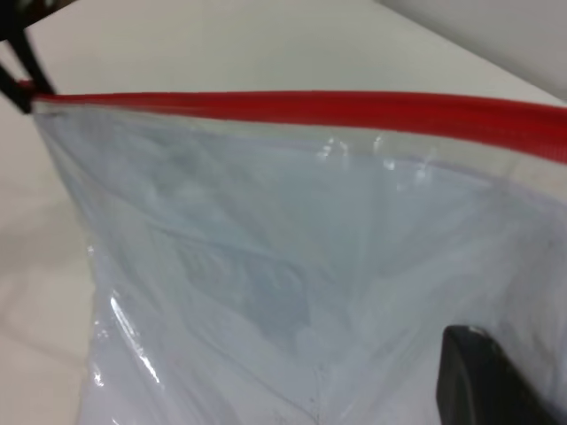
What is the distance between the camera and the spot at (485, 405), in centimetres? Somewhere near 9.2 cm.
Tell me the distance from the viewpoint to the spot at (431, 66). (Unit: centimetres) Somewhere near 47.8 cm.
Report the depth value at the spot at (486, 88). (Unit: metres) Estimated at 0.446 m.
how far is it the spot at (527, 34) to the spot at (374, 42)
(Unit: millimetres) Looks like 136 mm.
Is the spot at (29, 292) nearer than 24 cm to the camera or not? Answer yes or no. no
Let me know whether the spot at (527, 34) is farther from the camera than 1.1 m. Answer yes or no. no
